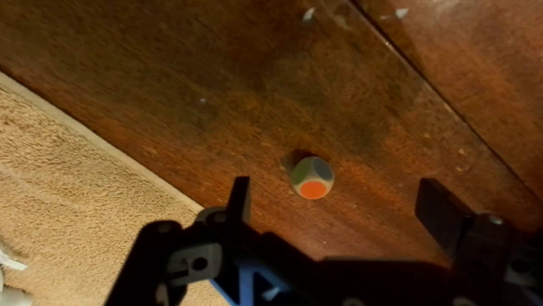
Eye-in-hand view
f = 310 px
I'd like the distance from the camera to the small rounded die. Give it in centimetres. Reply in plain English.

The camera depth at the small rounded die is 18.2 cm.

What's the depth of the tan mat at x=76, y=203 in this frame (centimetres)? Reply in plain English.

Seen from the camera, the tan mat at x=76, y=203 lies at a depth of 23.4 cm.

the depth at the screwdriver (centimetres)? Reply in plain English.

I don't see a screwdriver.

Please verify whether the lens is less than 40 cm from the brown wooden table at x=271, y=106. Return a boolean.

True

